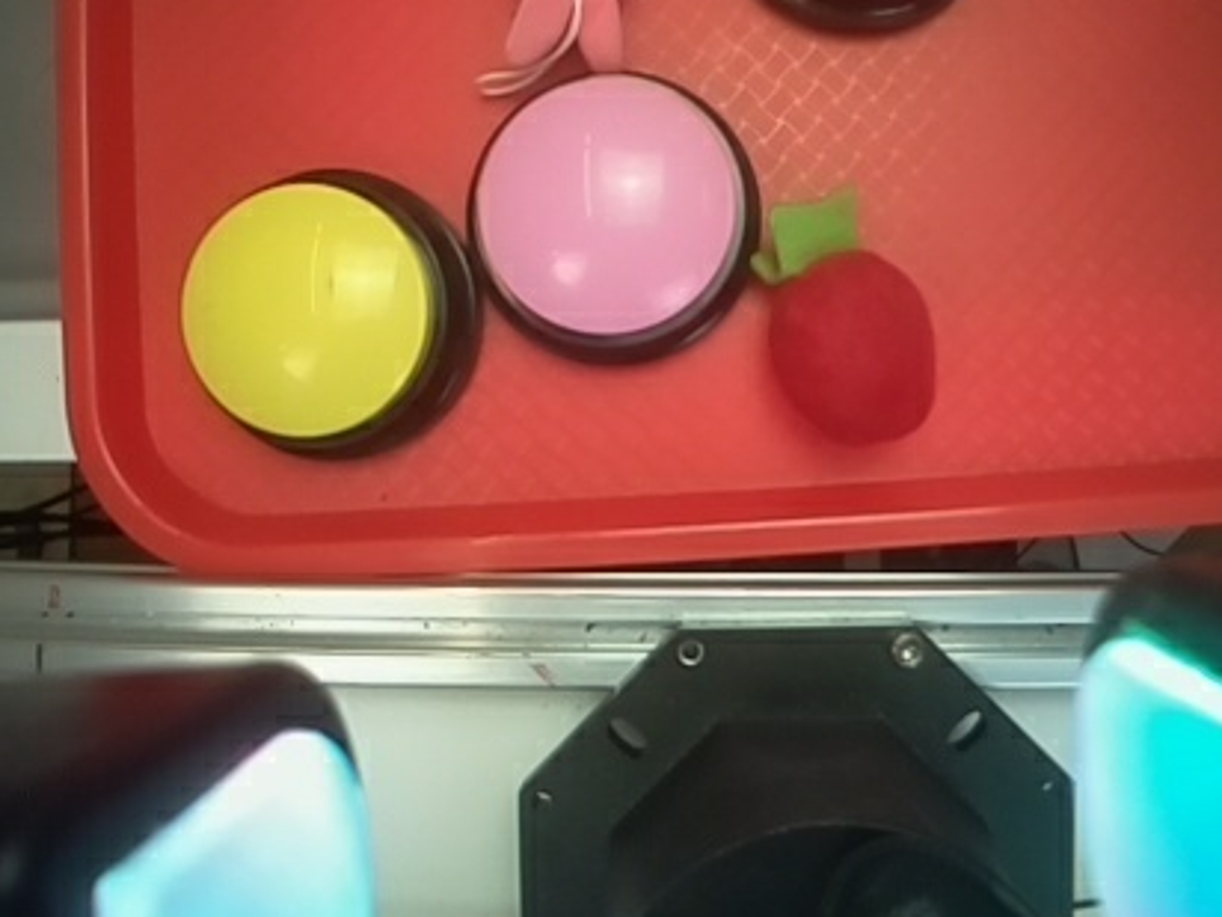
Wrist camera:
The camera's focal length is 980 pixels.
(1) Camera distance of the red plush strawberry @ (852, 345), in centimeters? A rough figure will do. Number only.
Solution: 26
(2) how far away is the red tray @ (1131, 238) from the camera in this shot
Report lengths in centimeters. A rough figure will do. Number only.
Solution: 30
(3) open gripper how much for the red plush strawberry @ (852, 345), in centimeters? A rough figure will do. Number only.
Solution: 4
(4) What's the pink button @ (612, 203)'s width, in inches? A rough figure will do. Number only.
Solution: 3
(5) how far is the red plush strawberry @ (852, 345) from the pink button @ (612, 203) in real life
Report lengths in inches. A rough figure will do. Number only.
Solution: 3
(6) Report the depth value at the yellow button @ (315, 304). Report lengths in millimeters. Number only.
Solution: 263
